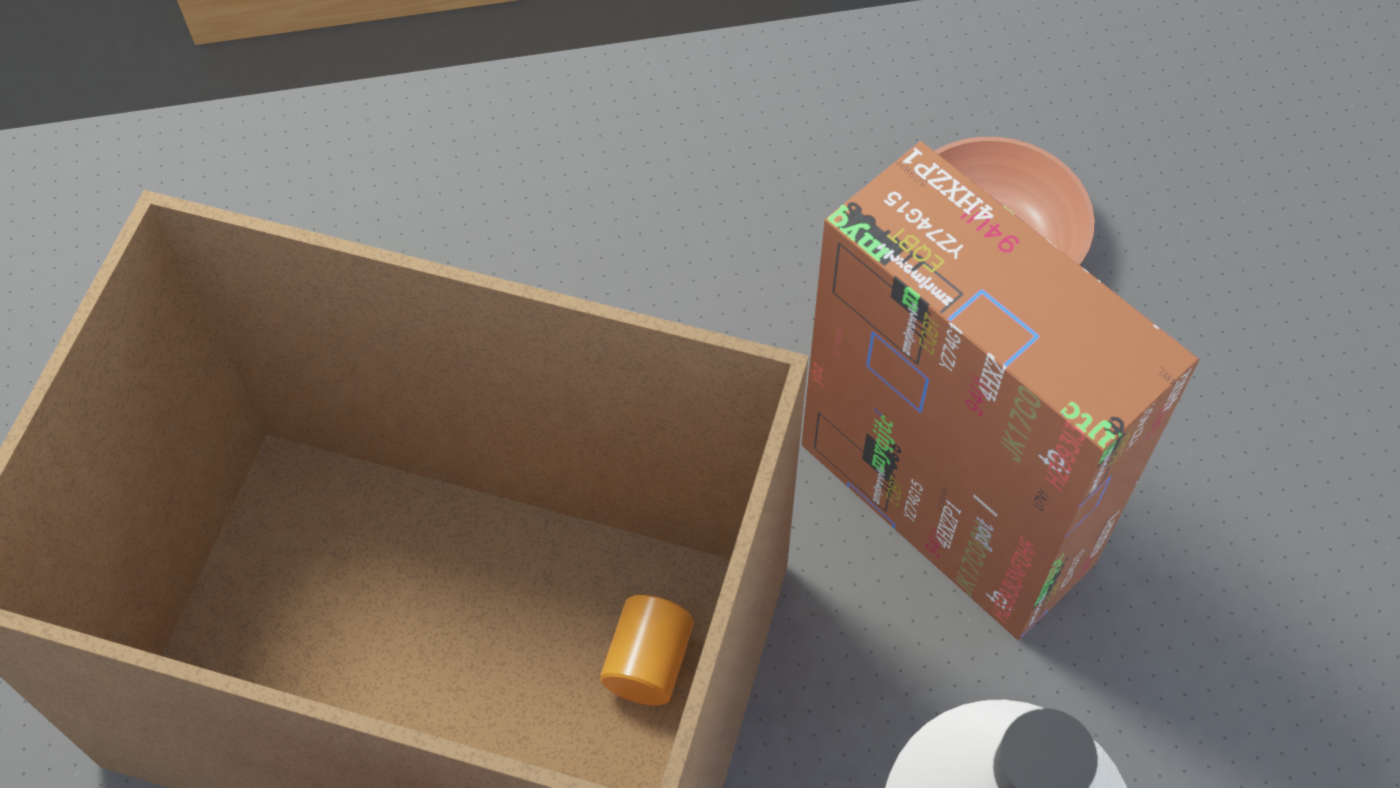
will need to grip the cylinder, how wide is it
0.035 metres
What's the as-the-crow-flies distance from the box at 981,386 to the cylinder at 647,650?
0.220 metres
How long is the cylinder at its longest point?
0.053 metres
